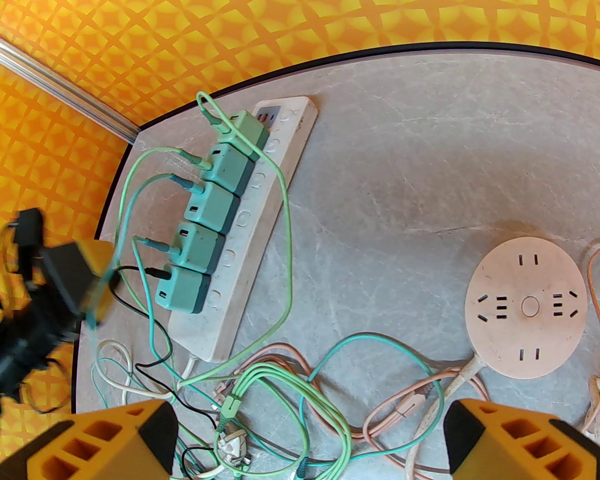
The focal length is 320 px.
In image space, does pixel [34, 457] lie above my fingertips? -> No.
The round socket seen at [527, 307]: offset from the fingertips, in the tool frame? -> 149 mm right; 22 mm down; 76 mm forward.
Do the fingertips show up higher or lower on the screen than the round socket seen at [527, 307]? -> Lower.
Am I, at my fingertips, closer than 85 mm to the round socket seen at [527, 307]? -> No.
